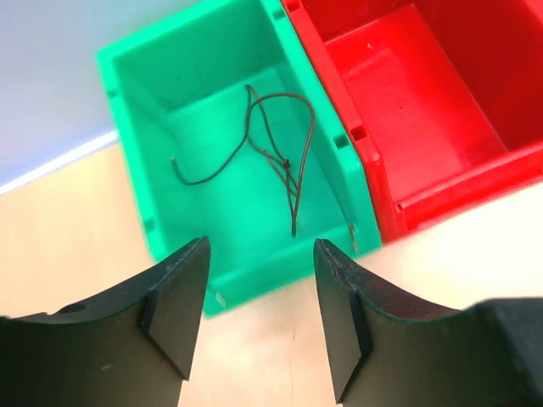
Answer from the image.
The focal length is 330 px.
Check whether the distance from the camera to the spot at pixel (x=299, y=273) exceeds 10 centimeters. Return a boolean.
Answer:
true
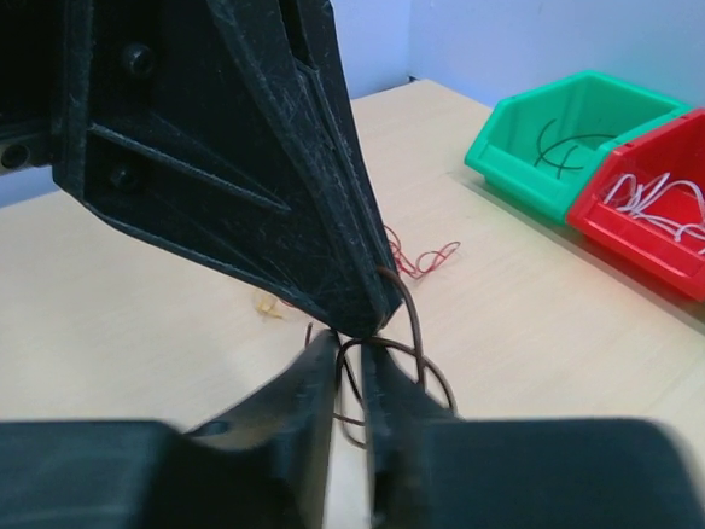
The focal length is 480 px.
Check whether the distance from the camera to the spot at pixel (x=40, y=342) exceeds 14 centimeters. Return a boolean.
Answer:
true
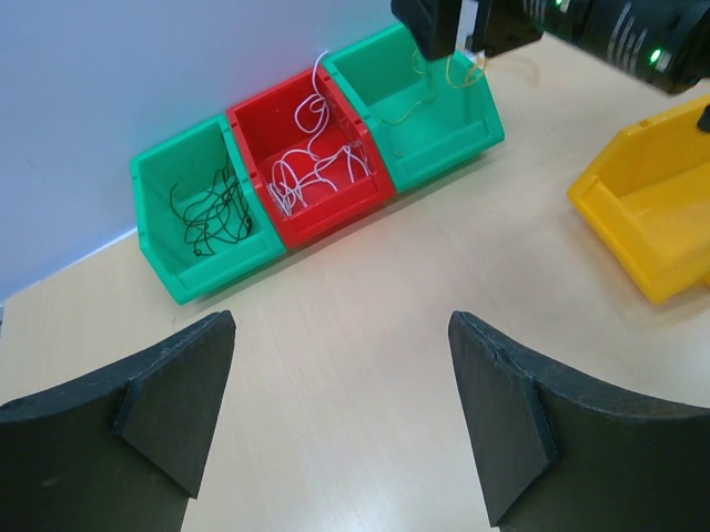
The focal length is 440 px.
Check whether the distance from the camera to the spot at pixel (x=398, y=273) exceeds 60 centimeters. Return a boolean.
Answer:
false
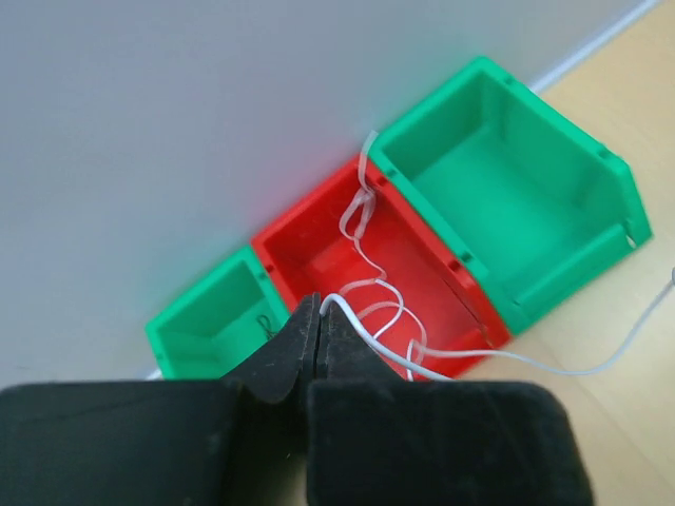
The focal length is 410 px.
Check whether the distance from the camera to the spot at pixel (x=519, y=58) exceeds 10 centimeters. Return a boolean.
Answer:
true
